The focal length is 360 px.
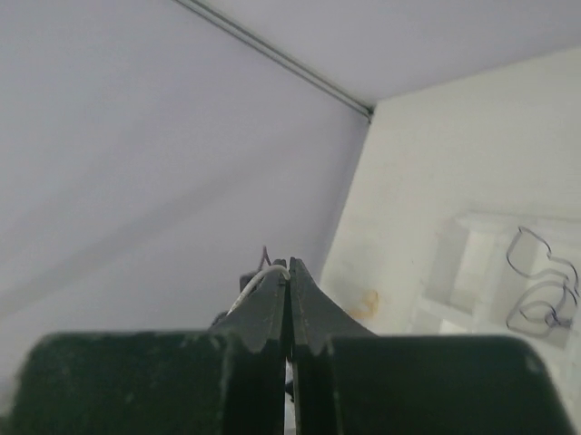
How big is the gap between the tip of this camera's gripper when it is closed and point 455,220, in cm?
56.9

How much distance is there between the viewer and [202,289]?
916mm

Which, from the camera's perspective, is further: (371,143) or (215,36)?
(371,143)

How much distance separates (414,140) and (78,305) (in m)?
0.864

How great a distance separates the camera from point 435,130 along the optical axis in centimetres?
80.5

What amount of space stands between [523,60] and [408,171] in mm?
302

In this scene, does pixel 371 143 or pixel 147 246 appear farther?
pixel 371 143

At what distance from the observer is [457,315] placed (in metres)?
0.545

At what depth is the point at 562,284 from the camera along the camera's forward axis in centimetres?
50.6

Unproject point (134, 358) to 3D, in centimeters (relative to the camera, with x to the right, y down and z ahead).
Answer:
(-1.4, 1.2, 3.2)

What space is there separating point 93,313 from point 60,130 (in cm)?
40.4

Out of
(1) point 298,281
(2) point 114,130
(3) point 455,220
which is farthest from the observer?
(2) point 114,130

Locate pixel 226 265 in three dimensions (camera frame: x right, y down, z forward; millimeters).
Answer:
(-172, 116, 939)

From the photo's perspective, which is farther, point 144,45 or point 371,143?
point 371,143

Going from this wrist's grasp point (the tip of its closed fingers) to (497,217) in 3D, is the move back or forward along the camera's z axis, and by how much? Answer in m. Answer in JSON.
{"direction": "forward", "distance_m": 0.437}

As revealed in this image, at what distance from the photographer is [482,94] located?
0.725 meters

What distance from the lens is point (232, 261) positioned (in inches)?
37.25

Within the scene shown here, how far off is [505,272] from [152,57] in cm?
81.8

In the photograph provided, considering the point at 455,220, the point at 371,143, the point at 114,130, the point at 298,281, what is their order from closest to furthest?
the point at 298,281 → the point at 455,220 → the point at 114,130 → the point at 371,143

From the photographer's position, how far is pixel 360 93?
3.319 ft

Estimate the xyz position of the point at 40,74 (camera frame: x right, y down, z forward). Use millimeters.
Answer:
(-503, -296, 702)

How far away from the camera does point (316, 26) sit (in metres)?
0.781

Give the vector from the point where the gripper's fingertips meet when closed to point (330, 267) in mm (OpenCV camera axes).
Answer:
(110, 108, 826)

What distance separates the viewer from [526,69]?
0.659 meters

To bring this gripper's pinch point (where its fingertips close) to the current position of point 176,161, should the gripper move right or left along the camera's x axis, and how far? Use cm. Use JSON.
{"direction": "left", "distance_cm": 27.4}

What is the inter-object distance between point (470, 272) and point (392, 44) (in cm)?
50.0

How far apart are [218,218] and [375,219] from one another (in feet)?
1.308
